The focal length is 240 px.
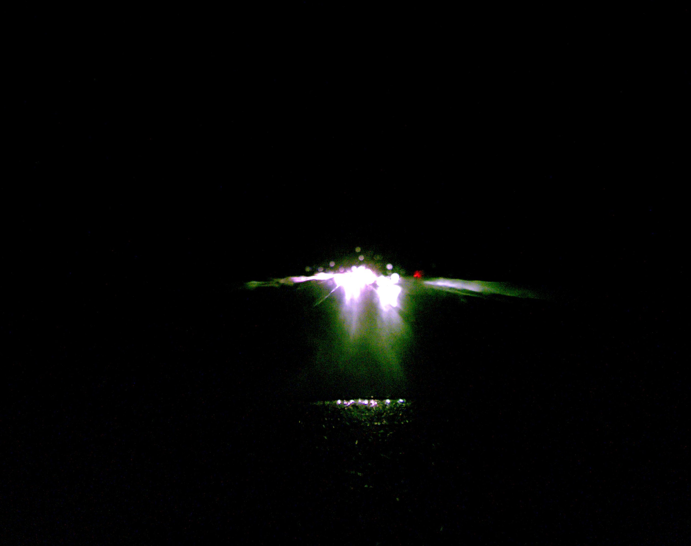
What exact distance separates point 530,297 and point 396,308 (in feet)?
17.3

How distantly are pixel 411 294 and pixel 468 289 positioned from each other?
3650 mm

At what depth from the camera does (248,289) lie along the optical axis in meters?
21.2

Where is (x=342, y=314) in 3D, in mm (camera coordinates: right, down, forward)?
(-187, 1553, 9738)

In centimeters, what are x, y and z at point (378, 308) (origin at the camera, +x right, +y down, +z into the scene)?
(141, 148, 1086)

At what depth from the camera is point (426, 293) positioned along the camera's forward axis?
17.0 metres

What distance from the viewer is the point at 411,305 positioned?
11.7m

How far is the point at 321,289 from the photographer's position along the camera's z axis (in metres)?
24.5

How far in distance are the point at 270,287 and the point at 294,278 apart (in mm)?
10094

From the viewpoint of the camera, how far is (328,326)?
25.1 ft

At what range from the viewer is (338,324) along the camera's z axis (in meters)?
7.92

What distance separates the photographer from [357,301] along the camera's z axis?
13.8 m

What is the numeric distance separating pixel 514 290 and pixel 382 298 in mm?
6570

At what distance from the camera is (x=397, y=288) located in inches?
885

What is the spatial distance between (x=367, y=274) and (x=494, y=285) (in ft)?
207

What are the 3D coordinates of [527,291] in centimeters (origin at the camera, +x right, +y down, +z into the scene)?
(738, 65, 993)

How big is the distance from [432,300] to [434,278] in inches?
367

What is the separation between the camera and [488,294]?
12.9 metres
